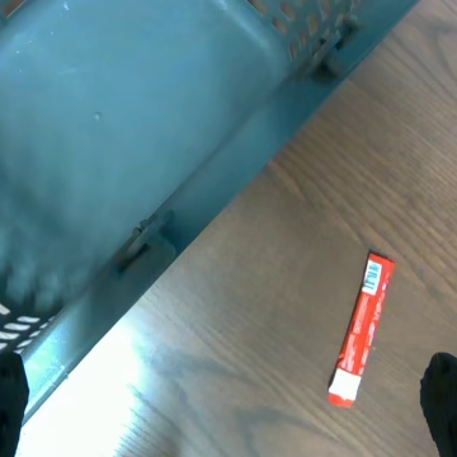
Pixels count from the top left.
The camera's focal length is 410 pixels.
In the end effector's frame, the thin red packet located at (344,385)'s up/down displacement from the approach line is 25.8 centimetres down.
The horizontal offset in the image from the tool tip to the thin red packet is 12.5 centimetres right.
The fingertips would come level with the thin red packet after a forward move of 23.8 centimetres.
